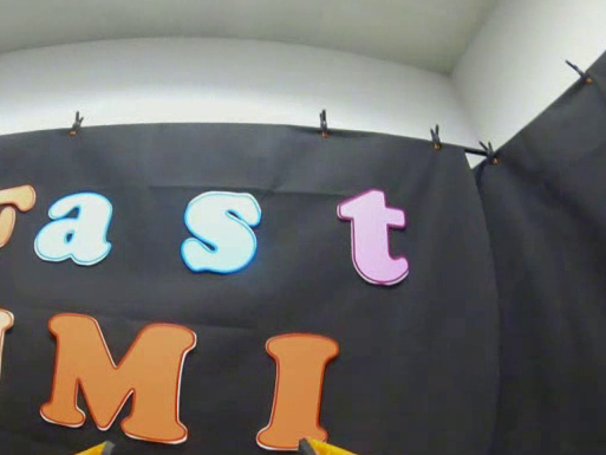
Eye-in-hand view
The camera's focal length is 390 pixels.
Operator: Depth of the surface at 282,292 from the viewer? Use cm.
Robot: Approximately 80.0 cm.
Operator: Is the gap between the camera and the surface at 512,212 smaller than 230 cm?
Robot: Yes.
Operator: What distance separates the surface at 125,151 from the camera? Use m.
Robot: Approximately 0.908 m.
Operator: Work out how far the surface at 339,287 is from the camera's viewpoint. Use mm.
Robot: Approximately 829 mm.
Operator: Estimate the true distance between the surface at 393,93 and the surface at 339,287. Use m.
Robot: Approximately 1.778 m.
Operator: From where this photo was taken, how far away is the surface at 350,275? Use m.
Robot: Approximately 0.849 m.
